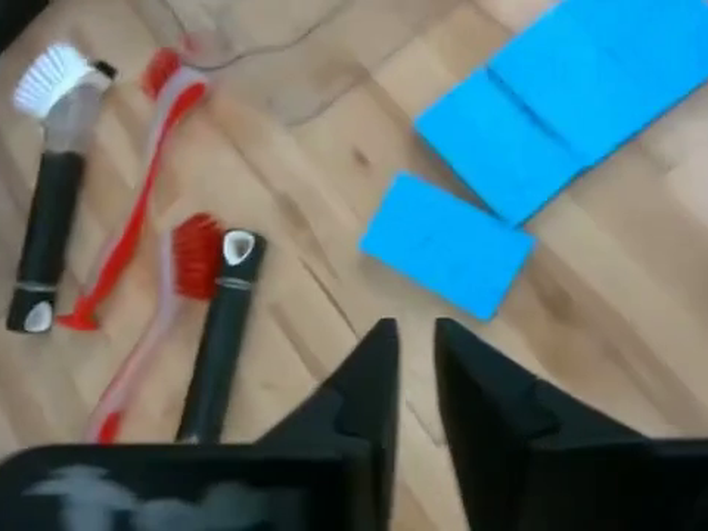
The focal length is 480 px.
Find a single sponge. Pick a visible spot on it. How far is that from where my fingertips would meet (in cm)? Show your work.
Where the fingertips would meet: pixel (427, 348), depth ≈ 10.9 cm
Single sponge: pixel (447, 247), depth ≈ 32.4 cm
Forward = object depth − fingertip depth = 32.4 − 10.9 = 21.5 cm
Right of the fingertips ≈ 3.5 cm
Down from the fingertips ≈ -3.2 cm
Distance = √(forward² + right² + down²) = √(21.5² + 3.5² + (-3.2)²) = 22.0 cm
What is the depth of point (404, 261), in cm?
33.0
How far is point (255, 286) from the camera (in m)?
0.373
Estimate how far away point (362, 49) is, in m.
0.382
